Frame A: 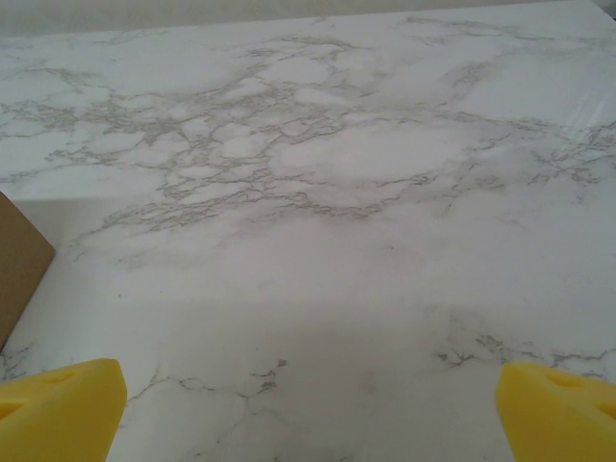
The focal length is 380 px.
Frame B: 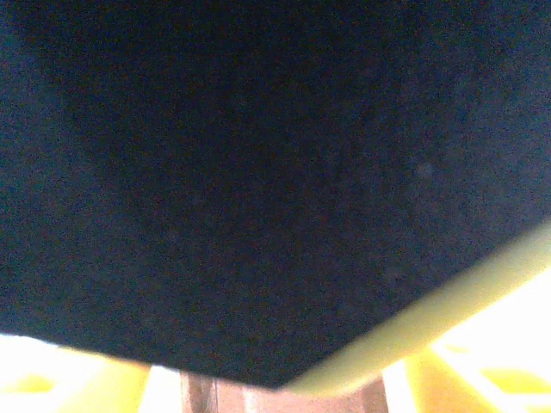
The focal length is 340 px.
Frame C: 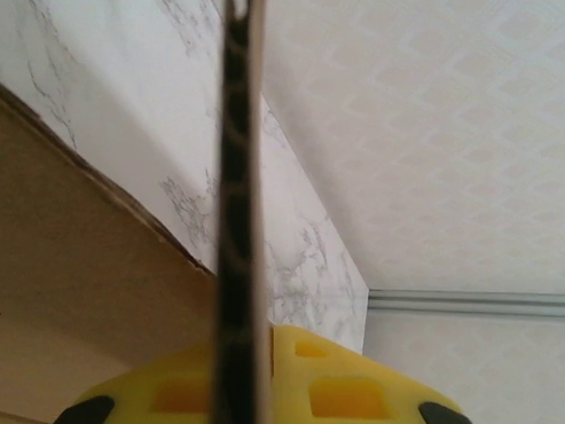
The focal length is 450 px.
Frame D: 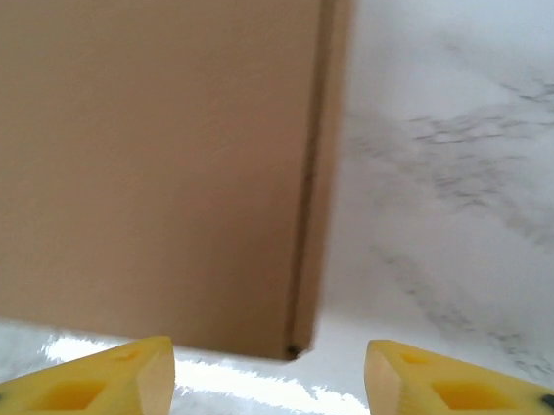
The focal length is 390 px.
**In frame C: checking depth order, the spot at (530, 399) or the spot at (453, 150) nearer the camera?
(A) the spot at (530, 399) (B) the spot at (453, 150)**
(B)

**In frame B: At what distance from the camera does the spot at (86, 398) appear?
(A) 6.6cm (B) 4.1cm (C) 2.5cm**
(A)

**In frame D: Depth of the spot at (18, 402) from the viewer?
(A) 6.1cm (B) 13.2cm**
(A)

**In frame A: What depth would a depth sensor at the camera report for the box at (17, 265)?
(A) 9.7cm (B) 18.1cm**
(B)

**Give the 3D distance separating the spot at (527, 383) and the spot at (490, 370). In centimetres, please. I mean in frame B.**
0.7cm

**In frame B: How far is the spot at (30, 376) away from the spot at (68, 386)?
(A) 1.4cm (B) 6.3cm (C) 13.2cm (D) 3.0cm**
(A)

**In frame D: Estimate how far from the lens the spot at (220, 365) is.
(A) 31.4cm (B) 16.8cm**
(B)

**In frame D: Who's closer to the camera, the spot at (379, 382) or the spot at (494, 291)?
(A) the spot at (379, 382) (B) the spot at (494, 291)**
(A)

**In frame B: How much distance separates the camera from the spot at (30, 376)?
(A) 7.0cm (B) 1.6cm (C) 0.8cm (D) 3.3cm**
(A)

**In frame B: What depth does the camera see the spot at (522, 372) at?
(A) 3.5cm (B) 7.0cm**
(B)

